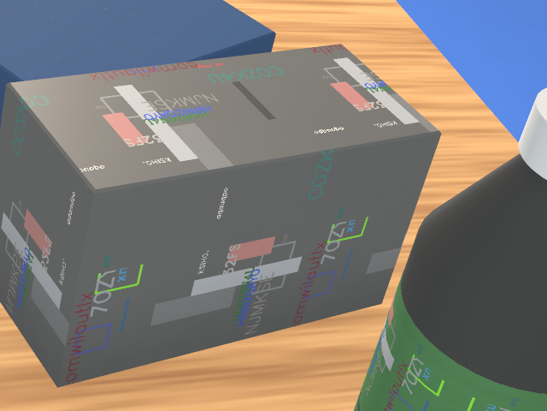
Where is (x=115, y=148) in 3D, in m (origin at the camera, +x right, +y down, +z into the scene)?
(-0.048, -0.017, 0.414)

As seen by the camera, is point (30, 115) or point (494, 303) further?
point (30, 115)

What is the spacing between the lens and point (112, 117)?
1.402ft

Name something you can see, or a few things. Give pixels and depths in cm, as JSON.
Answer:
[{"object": "box", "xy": [201, 203], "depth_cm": 42.2}]

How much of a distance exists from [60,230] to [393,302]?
0.357 ft

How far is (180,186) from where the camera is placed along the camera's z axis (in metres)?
0.412

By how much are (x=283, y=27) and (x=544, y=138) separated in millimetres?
364

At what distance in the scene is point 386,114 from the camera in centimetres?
46.9

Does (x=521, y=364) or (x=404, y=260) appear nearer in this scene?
(x=521, y=364)

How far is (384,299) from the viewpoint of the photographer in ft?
1.690

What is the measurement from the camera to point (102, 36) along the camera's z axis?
20.76 inches

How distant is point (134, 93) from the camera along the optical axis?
0.442 m

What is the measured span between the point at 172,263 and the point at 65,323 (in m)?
0.038

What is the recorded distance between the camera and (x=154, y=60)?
0.521 m

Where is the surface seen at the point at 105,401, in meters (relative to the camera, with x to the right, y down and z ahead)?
(-0.054, 0.062, 0.437)

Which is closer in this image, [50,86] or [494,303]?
[494,303]

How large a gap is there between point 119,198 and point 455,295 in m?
0.112

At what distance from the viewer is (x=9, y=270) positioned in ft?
1.482
